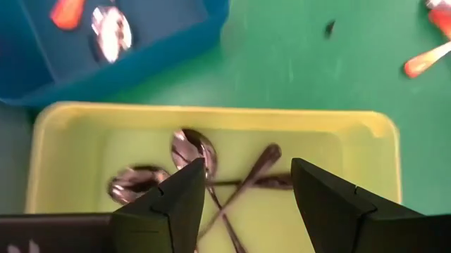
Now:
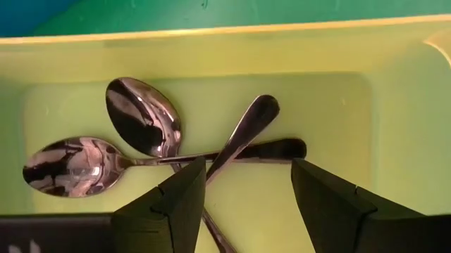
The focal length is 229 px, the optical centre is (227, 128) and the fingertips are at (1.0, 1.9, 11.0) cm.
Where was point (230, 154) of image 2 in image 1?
[249, 182]
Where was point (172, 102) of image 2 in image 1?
[212, 144]
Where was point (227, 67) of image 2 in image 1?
[251, 125]
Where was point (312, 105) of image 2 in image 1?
[302, 151]
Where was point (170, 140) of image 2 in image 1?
[210, 169]
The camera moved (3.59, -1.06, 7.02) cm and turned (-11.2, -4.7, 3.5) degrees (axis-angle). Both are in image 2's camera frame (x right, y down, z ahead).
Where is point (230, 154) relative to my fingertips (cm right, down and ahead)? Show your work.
Match in image 1: (249, 182)
Lens distortion: small
With the camera's turn undone = (249, 182) rotated by (11.2, 4.7, -3.5) degrees = (269, 135)
Shift in x = 269 - 230 = 39 px
Pixels from centre = 269 - 227 = 42 px
Depth = (focal length * move right - pixels from centre * move ahead) / shift = (229 * 3.59 - 42 * 7.02) / 39 = (822.11 - 294.84) / 39 = 527.27 / 39 = 13.5 cm
Right of the camera = (x - centre x) * depth / focal length = (230 - 227) * 13.5 / 229 = 0.2 cm
Down from the camera = (y - centre y) * depth / focal length = (154 - 128) * 13.5 / 229 = 1.5 cm
From the fingertips = (right, down, depth) - fingertips = (0.2, 1.5, 13.5) - (1.0, 1.9, 11.0) = (-0.8, -0.4, 2.5) cm
Between the fingers? no
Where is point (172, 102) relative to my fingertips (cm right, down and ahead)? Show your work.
Match in image 1: (212, 144)
Lens distortion: small
With the camera's turn undone = (212, 144) rotated by (11.2, 4.7, -3.5) degrees = (230, 99)
Shift in x = 230 - 172 = 58 px
Pixels from centre = 230 - 227 = 3 px
Depth = (focal length * move right - pixels from centre * move ahead) / shift = (229 * 3.59 - 3 * 7.02) / 58 = (822.11 - 21.06) / 58 = 801.05 / 58 = 13.8 cm
Right of the camera = (x - centre x) * depth / focal length = (172 - 227) * 13.8 / 229 = -3.3 cm
Down from the camera = (y - centre y) * depth / focal length = (102 - 128) * 13.8 / 229 = -1.6 cm
From the fingertips = (right, down, depth) - fingertips = (-3.3, -1.6, 13.8) - (1.0, 1.9, 11.0) = (-4.3, -3.5, 2.8) cm
Between the fingers? no
